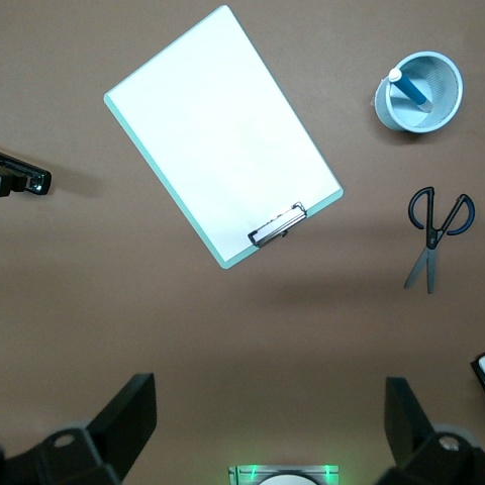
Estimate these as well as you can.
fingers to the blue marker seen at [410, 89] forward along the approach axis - 0.334m.
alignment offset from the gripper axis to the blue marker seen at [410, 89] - Right by 0.149m, up by 0.211m.
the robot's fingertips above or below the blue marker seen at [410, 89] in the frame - Below.
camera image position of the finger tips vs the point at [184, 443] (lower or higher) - Higher.
